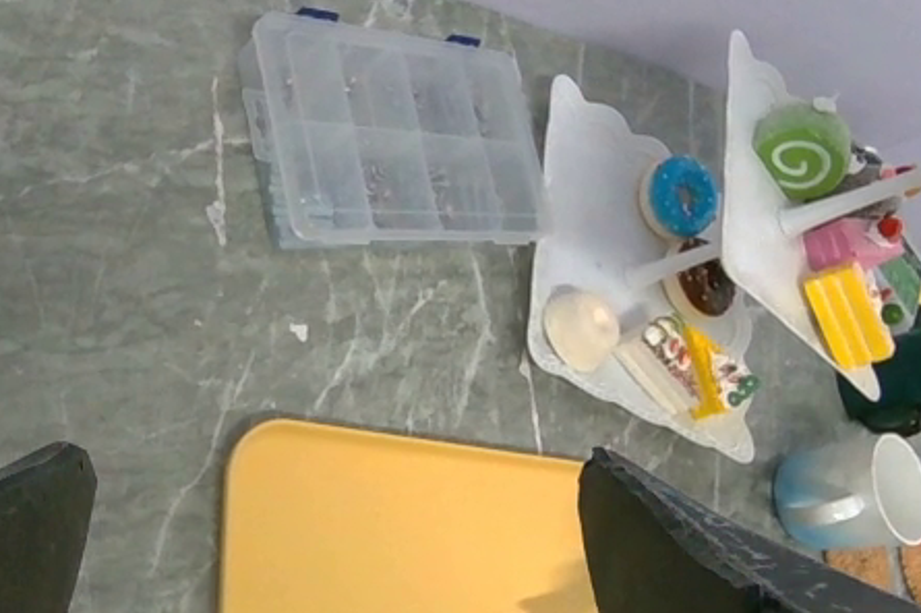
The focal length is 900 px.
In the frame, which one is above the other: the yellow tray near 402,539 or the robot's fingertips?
the robot's fingertips
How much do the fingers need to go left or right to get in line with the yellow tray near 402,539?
right: 1.0 inches
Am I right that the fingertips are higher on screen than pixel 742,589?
yes
